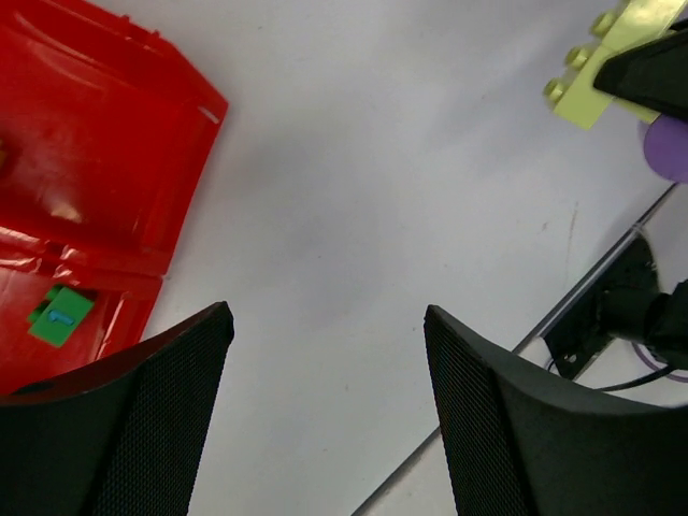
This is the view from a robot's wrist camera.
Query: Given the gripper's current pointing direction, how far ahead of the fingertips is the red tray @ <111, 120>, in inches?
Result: 6.0 inches
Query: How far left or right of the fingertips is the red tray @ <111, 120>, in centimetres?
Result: 14.3 centimetres to the left
